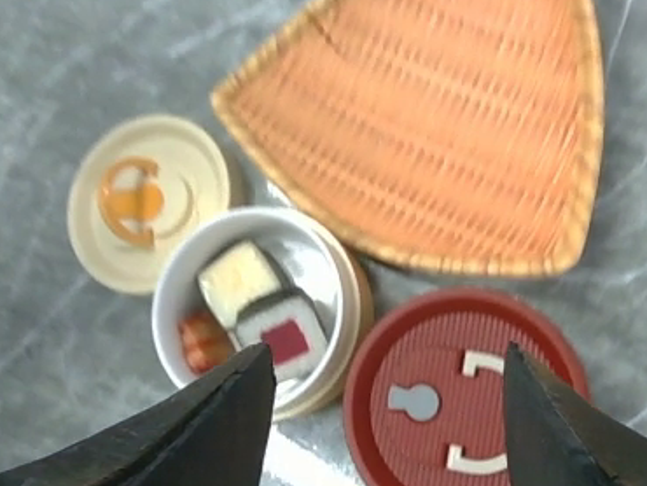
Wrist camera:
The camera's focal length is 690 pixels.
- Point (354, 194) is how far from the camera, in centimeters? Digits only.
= 40.4
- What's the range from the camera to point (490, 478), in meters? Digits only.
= 0.304
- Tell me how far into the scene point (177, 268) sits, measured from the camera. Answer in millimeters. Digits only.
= 390
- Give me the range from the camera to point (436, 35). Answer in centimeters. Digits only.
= 40.7
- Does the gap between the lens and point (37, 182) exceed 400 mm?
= Yes
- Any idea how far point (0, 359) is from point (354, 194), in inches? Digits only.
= 10.5
